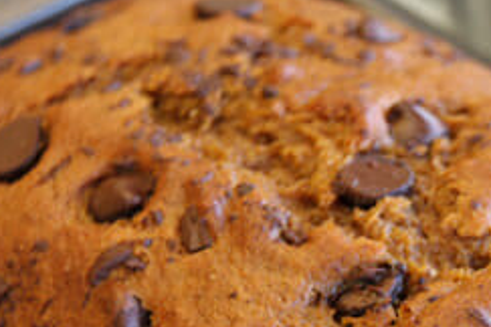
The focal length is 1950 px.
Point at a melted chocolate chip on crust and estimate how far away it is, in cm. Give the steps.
Pixel: (372, 180)
Edge pixels: (334, 186), (411, 172)
Size in the image = √((411 − 334)² + (186 − 172)²) = 78 px
Physical size ≈ 1.2 cm
Distance from the camera = focal length × physical size / size in the image = 1950 × 1.2 / 78 = 30.0 cm
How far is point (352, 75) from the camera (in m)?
0.318
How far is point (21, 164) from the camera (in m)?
0.308
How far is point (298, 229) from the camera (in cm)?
29.4
